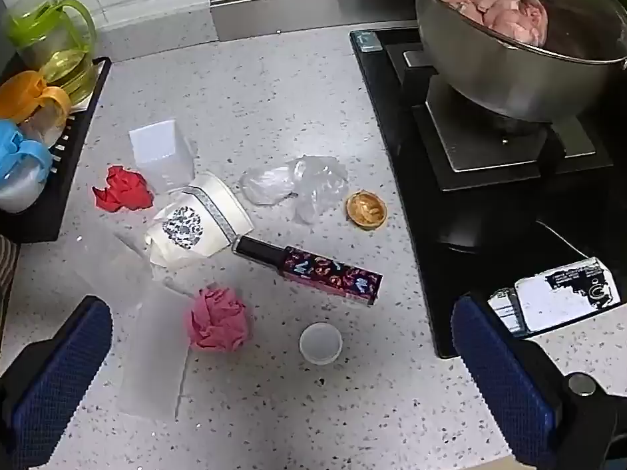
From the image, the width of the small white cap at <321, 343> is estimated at 3.3 centimetres.
